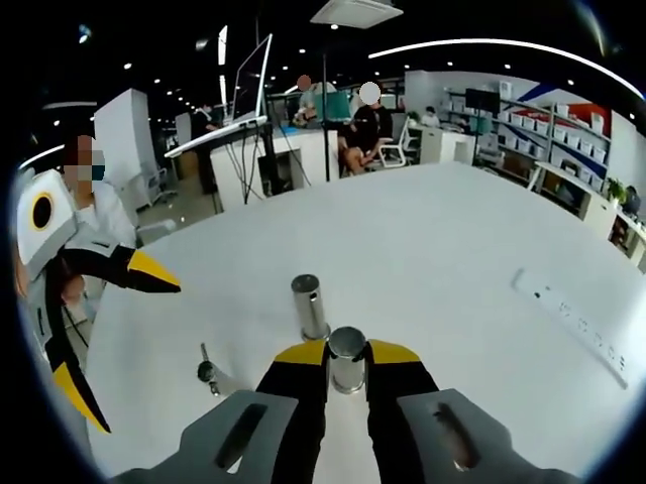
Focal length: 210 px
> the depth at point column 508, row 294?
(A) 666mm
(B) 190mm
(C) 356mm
(B)
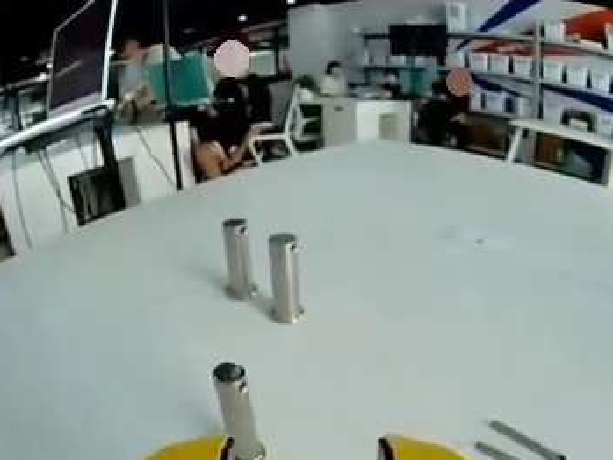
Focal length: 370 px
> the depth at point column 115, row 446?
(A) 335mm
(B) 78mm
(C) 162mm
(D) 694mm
(C)
